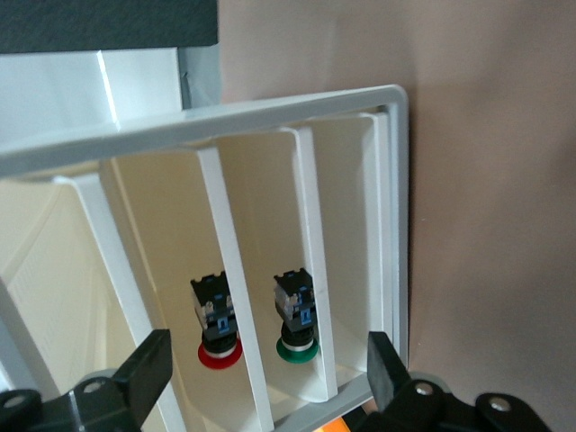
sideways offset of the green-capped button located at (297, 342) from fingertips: 1.6 centimeters to the right
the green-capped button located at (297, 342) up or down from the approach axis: down
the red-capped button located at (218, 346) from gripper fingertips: 13.5 centimeters
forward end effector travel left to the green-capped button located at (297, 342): 13.2 centimeters
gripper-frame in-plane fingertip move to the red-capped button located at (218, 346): 4.9 centimeters to the left / 5.1 centimeters down
